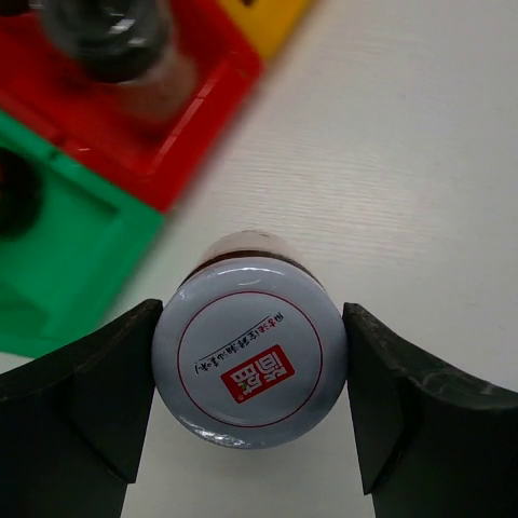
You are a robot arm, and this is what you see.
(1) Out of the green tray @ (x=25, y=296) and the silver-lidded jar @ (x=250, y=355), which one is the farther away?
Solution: green tray
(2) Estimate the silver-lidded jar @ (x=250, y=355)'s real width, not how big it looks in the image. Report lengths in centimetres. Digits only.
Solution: 5.7
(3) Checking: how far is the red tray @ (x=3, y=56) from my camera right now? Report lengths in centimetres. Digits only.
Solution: 30.7
